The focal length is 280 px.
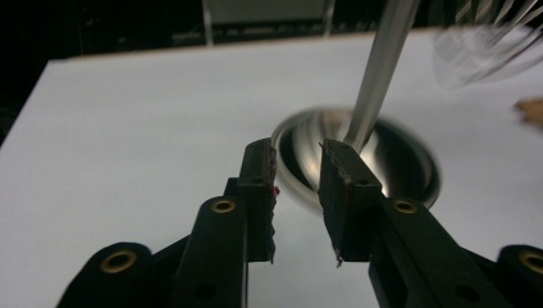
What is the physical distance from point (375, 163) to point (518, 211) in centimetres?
11.0

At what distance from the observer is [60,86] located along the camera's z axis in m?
0.315

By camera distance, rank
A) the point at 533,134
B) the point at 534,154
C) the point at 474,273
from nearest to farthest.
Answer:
the point at 474,273, the point at 534,154, the point at 533,134

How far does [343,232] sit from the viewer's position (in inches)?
3.11

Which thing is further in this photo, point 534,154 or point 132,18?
point 132,18

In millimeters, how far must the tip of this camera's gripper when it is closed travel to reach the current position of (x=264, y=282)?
93

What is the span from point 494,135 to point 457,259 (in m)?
0.302

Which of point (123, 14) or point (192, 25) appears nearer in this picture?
point (123, 14)

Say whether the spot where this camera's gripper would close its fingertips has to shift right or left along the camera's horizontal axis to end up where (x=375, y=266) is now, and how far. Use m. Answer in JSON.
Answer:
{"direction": "right", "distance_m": 0.018}

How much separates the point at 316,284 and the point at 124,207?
5.63 inches

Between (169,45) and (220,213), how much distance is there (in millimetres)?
1716

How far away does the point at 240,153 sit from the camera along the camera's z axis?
24.7 cm

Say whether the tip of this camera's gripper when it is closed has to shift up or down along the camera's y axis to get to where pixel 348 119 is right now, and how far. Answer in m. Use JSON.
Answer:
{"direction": "up", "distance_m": 0.037}

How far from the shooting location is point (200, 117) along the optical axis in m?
0.283

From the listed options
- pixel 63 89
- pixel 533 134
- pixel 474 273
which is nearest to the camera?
pixel 474 273

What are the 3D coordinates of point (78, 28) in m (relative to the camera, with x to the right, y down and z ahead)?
(-0.841, -0.546, 1.202)

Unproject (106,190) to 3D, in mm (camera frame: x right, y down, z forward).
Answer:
(-125, 27, 210)

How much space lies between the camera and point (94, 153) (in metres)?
0.239

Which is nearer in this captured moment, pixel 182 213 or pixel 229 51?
pixel 182 213

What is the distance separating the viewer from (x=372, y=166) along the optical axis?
23.3cm

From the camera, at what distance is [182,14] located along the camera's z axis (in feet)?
5.847

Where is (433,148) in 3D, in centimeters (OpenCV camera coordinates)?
(15.4, -0.6, 26.3)

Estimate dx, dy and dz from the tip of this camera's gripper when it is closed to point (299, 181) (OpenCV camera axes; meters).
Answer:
(0.012, 0.020, 0.110)

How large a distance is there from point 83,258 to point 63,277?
0.013m

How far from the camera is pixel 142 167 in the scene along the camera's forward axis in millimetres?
229

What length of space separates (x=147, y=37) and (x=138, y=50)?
18.2 centimetres

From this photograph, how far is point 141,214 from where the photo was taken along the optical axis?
196mm
